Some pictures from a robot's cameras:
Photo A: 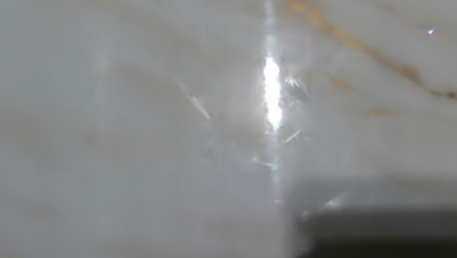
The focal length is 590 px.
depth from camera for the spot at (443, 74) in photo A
30.7cm
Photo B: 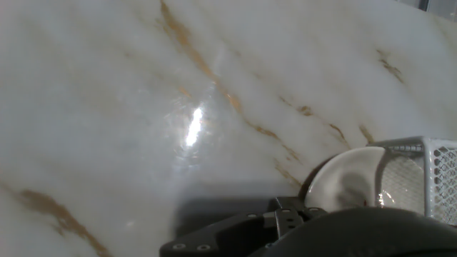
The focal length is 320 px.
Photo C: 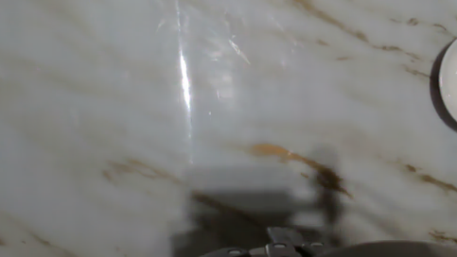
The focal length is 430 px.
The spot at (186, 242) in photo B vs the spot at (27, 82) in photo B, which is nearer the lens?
the spot at (186, 242) in photo B
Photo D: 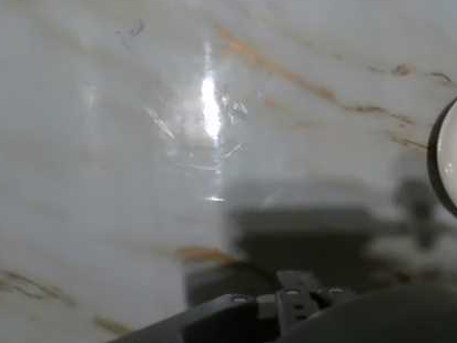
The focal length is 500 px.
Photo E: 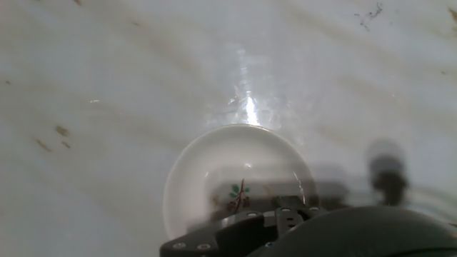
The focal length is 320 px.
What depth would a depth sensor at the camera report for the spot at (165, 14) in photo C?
40.9cm
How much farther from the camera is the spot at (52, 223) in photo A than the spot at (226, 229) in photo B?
20.1cm
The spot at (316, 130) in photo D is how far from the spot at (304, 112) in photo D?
1.5cm
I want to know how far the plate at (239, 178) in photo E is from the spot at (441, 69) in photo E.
16.4cm
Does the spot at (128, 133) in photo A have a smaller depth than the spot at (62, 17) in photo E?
nope
